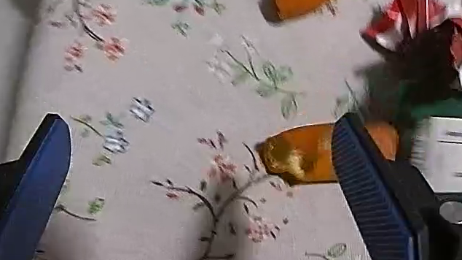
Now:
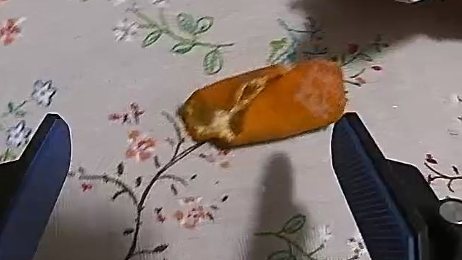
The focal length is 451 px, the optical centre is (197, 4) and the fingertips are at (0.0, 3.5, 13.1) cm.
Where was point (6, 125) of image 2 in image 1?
[104, 132]
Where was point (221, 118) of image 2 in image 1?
[295, 157]
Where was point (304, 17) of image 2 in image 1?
[365, 84]
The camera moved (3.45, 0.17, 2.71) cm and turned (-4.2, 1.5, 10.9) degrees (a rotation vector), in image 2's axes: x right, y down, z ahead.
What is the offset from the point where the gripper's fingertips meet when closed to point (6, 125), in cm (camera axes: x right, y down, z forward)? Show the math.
In image 1: (104, 132)
Lens distortion: too large to triangulate
Depth by eye ≈ 14.3 cm
Right of the camera ≈ -6.7 cm
Down from the camera ≈ 4.2 cm
From the fingertips = (right, down, depth) − fingertips = (-6.7, 4.2, 14.3) − (0.0, 3.5, 13.1) = (-6.7, 0.7, 1.2) cm
Would the fingertips close on that exact spot? no
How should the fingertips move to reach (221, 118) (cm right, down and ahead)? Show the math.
In image 1: (295, 157)
Lens distortion: too large to triangulate
Depth by eye ≈ 13.9 cm
Right of the camera = (x − centre x) × depth / focal length = (221 − 197) × 13.9 / 451 = 0.7 cm
Down from the camera = (y − centre y) × depth / focal length = (118 − 4) × 13.9 / 451 = 3.5 cm
From the fingertips = (right, down, depth) − fingertips = (0.7, 3.5, 13.9) − (0.0, 3.5, 13.1) = (0.7, 0.0, 0.8) cm
Would the fingertips close on that exact spot? maybe
